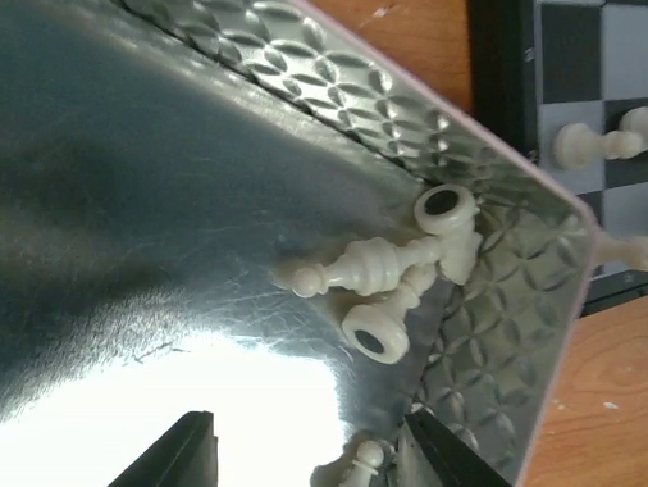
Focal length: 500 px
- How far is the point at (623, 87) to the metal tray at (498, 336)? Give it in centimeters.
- Approx. 10.7 cm
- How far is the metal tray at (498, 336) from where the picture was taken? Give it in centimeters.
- Approx. 15.1 cm
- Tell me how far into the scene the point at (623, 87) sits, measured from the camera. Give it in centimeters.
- Approx. 18.6 cm
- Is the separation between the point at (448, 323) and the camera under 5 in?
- Nope
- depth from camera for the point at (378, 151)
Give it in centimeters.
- Approx. 15.2 cm
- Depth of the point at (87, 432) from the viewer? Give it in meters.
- Approx. 0.120 m
